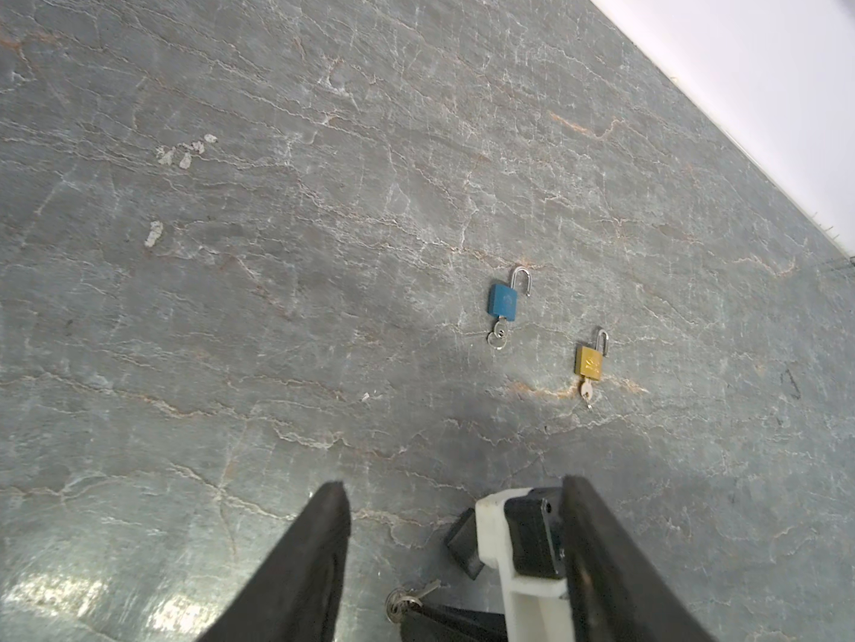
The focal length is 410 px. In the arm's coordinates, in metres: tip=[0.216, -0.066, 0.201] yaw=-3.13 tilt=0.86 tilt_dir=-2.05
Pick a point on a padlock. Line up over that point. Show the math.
Padlock: at (463, 544)
Going straight down, the gripper lands at: (295, 437)
Gap right in the image ≈ 0.114 m
Gap up in the image ≈ -0.069 m
Image right, in the arm's axes = (cos(yaw), sin(yaw)) = (cos(-3.13), sin(-3.13)) = (-1.000, -0.012)
Image up, in the arm's axes = (-sin(yaw), cos(yaw)) = (0.012, -1.000)
Move = gap right · image right + gap up · image up = 0.114 · (-1.000, -0.012) + (-0.069) · (0.012, -1.000) = (-0.115, 0.068) m
Goal = tip + move = (0.216, -0.066) + (-0.115, 0.068) = (0.101, 0.002) m
Distance to move = √((-0.115)² + 0.068²) = 0.134 m
Lined up to begin with (within 0.02 m)? 0.134 ≥ 0.02, so no
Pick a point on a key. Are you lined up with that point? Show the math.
Key: at (405, 598)
Going straight down, the gripper lands at: (295, 437)
Gap right in the image ≈ 0.078 m
Gap up in the image ≈ -0.097 m
Image right, in the arm's axes = (cos(yaw), sin(yaw)) = (cos(-3.13), sin(-3.13)) = (-1.000, -0.012)
Image up, in the arm's axes = (-sin(yaw), cos(yaw)) = (0.012, -1.000)
Move = gap right · image right + gap up · image up = 0.078 · (-1.000, -0.012) + (-0.097) · (0.012, -1.000) = (-0.079, 0.096) m
Goal = tip + move = (0.216, -0.066) + (-0.079, 0.096) = (0.137, 0.030) m
Distance to move = √((-0.079)² + 0.096²) = 0.124 m
Lined up (within 0.02 m)? 0.124 ≥ 0.02, so no
